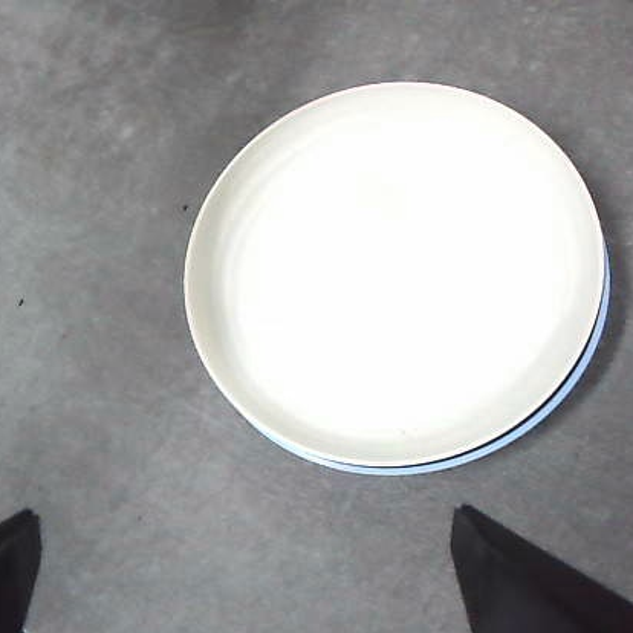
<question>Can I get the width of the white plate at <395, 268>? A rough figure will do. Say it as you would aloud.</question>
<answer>eight inches</answer>
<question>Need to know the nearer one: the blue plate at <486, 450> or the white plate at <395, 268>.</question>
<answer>the blue plate</answer>
